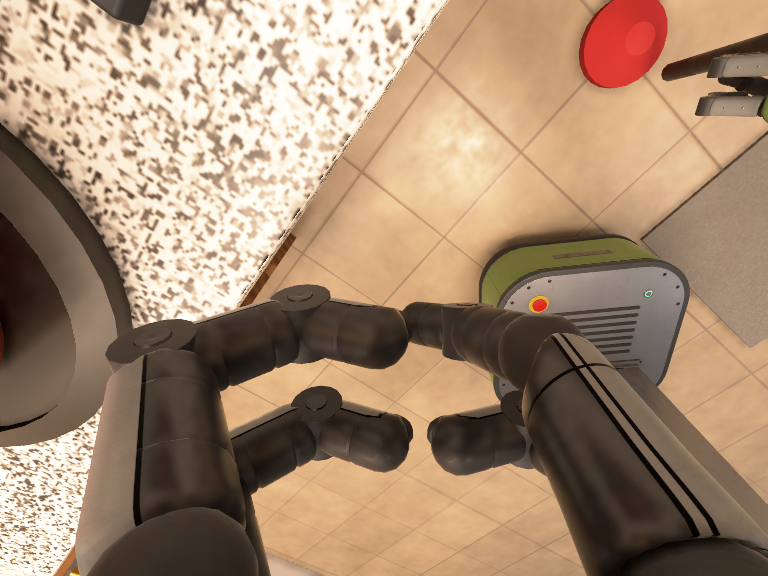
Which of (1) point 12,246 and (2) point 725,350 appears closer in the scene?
(1) point 12,246

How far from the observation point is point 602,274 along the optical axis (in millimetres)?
829

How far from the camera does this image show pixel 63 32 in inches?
4.46

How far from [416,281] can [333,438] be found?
1028 millimetres

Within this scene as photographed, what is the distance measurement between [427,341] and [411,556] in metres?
2.22

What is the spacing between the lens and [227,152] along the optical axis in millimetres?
129

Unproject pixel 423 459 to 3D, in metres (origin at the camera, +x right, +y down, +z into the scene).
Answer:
(0.166, 0.722, 1.510)

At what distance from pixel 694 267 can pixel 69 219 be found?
140.6 centimetres

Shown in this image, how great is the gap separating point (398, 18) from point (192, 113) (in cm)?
7.5

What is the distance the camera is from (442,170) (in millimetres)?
968

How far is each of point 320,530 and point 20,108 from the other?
207.2 cm

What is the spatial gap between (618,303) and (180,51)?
38.77 inches

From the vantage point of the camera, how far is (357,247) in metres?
1.07

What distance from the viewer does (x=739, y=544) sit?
0.04 meters

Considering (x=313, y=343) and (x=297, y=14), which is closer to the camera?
(x=313, y=343)

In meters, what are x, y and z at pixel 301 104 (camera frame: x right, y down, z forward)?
(-0.028, -0.062, 0.122)

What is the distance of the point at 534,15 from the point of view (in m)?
0.81

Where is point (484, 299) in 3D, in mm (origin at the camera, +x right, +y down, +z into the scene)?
(283, 32, 1009)

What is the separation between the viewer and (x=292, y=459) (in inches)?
3.98

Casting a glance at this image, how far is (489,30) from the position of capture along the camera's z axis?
823 mm

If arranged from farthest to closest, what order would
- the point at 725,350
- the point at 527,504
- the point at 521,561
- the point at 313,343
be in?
the point at 521,561, the point at 527,504, the point at 725,350, the point at 313,343

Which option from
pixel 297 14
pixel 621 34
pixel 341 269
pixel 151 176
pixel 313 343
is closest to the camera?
pixel 313 343

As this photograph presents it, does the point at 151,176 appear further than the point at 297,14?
Yes
